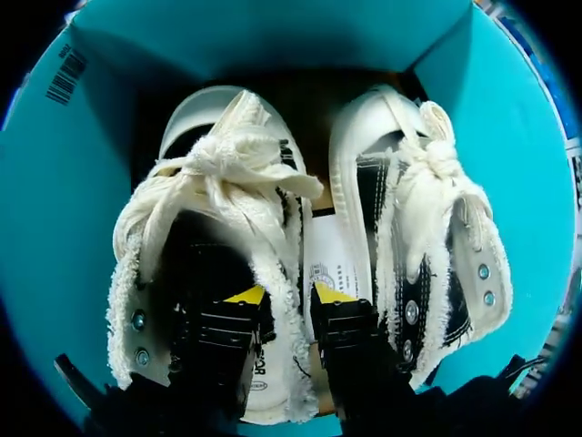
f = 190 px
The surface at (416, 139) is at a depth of 3.4 in.
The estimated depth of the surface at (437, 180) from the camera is 2.8 in.
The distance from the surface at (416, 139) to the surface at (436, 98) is 3.8 in.
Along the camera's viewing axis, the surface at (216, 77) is 5.2 in out.
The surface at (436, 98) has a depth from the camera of 4.6 in.
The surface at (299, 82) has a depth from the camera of 5.9 in.
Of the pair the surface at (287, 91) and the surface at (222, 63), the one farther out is the surface at (287, 91).
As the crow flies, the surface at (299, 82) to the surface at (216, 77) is 3.1 in.
